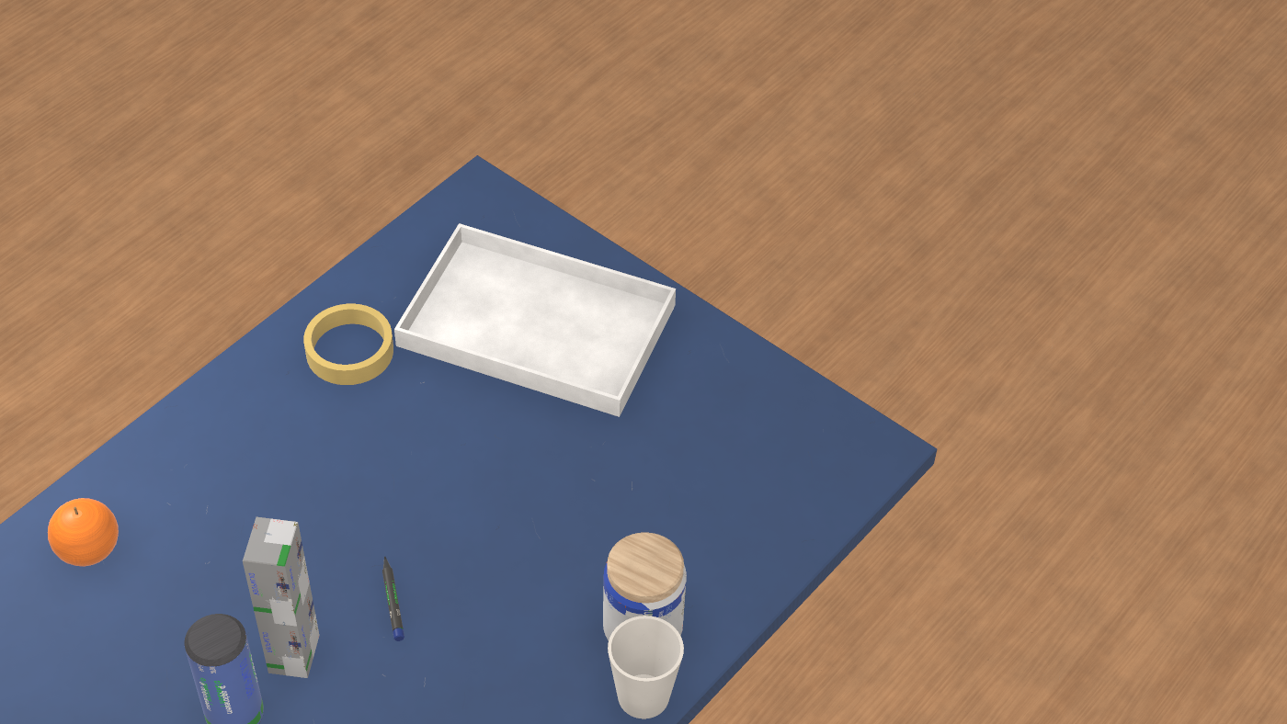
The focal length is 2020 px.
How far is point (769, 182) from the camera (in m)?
3.334
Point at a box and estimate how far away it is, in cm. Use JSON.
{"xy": [281, 596], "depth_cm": 177.0}
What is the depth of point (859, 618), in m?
2.800
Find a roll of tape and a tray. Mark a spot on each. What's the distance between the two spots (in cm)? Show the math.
Roll of tape: at (343, 318), depth ≈ 214.3 cm
Tray: at (537, 319), depth ≈ 215.8 cm
Offset in the image plane ≈ 20.5 cm
Depth offset = 215.8 − 214.3 = 1.5 cm
Total distance = √(offset in the image plane² + depth offset²) = √(20.5² + 1.5²) = 20.6 cm
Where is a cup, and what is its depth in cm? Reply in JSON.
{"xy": [644, 659], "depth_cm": 186.7}
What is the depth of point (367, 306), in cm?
213.6
